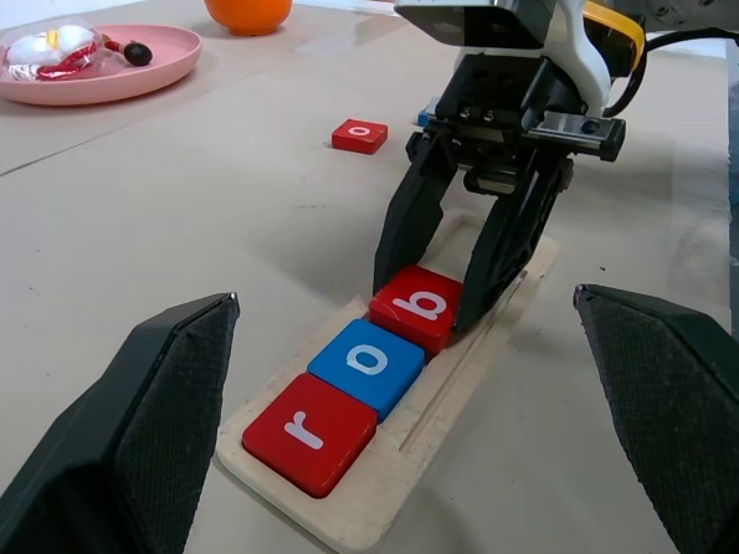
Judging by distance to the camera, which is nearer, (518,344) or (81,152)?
(518,344)

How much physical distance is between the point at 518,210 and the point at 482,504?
101 millimetres

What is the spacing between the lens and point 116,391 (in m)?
0.06

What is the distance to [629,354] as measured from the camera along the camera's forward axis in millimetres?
81

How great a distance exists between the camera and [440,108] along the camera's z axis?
0.19m

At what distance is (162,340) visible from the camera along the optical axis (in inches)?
2.88

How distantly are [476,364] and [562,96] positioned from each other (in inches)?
4.19

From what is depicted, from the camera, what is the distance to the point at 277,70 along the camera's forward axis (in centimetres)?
46.9

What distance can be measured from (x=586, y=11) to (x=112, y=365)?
0.21 metres

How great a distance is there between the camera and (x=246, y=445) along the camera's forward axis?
146mm

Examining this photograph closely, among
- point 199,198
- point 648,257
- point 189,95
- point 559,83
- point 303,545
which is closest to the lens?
point 303,545

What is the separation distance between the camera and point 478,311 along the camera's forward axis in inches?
7.04

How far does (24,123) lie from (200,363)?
383 millimetres

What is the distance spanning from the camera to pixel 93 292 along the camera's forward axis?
0.21 m

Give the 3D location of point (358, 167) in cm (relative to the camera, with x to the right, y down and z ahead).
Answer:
(-0.7, -6.9, 30.8)

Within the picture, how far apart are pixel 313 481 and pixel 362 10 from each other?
28.44 inches

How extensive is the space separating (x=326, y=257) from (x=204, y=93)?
26.2 cm

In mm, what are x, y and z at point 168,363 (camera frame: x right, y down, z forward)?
(-29, 12, 70)

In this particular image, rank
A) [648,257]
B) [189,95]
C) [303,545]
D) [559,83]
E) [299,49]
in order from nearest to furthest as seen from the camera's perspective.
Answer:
[303,545] → [559,83] → [648,257] → [189,95] → [299,49]

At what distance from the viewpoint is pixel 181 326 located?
7.8 cm

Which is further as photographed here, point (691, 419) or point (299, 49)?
point (299, 49)

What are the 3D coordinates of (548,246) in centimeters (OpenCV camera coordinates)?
(8.8, -1.5, 24.2)

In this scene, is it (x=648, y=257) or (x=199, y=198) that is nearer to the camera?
(x=648, y=257)
